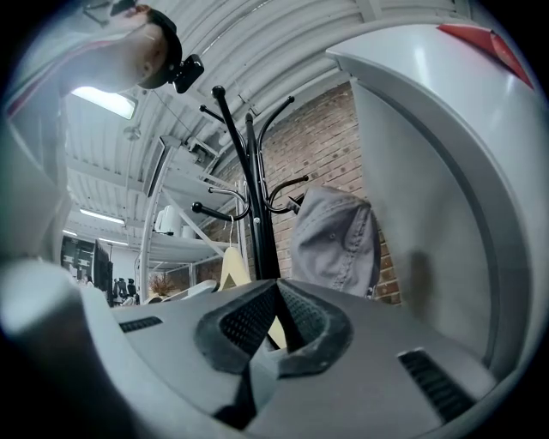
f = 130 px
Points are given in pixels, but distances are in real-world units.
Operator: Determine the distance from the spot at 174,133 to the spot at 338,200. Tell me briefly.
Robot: 2075 millimeters
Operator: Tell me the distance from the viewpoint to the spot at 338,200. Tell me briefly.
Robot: 149 millimeters or so.
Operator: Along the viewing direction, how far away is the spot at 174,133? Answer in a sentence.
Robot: It's 1252 millimeters away.
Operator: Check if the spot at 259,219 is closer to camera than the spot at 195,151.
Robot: yes
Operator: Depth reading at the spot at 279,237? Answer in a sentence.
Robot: The camera is 851 millimeters from the spot at 279,237.
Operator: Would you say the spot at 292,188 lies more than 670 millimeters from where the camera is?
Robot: yes
